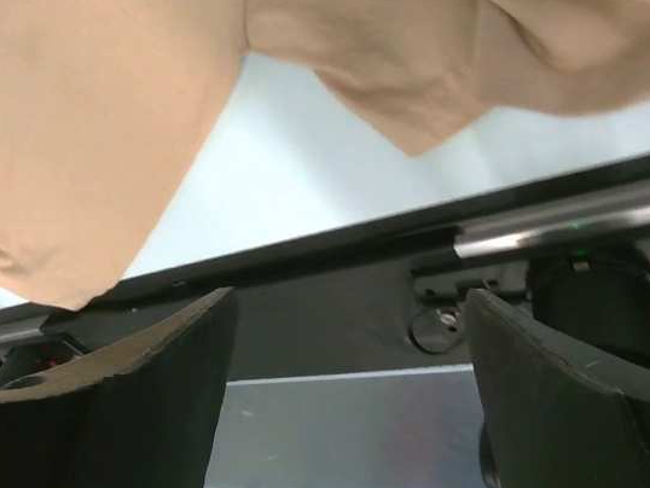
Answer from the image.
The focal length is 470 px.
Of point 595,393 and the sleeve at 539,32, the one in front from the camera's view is point 595,393.
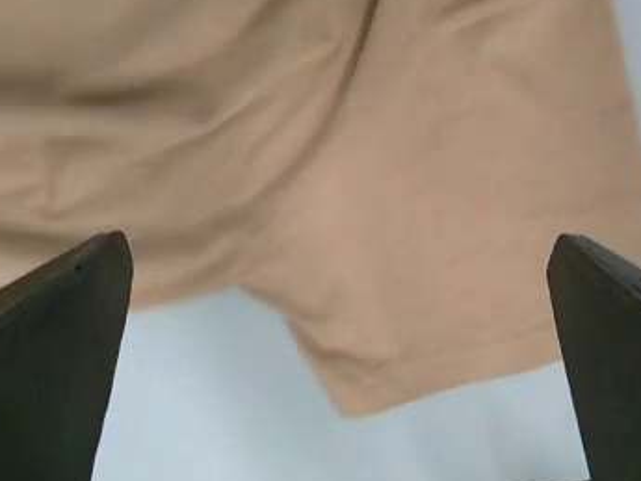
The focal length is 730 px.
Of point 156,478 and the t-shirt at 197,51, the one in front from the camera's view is the t-shirt at 197,51.
